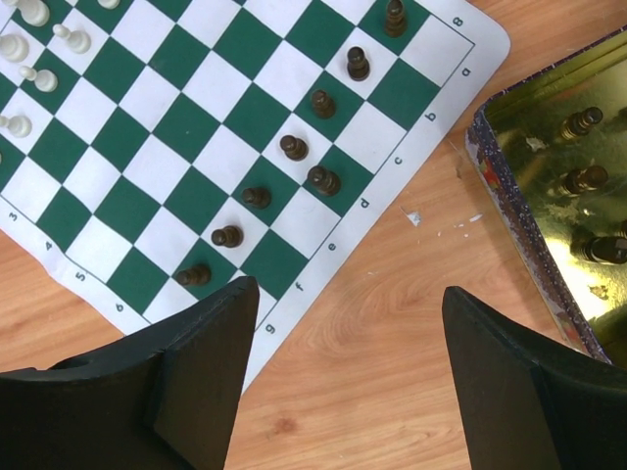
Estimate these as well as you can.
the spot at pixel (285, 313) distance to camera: 30.1 centimeters
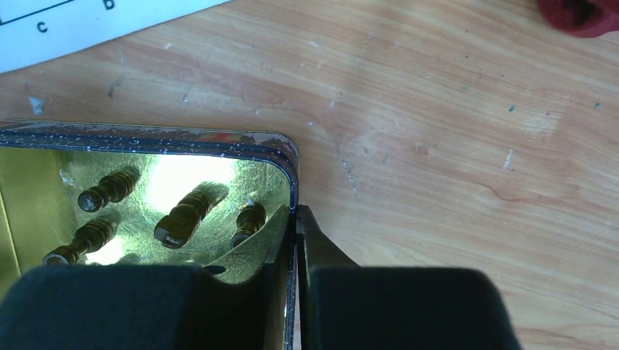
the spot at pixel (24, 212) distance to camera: 18.4 centimeters
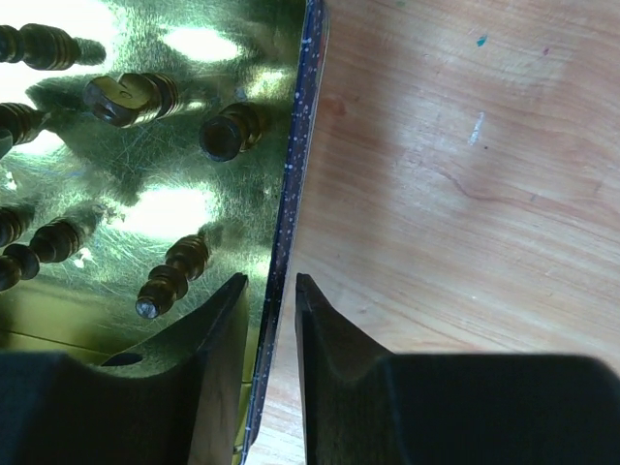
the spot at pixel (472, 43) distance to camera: 13.9 centimeters
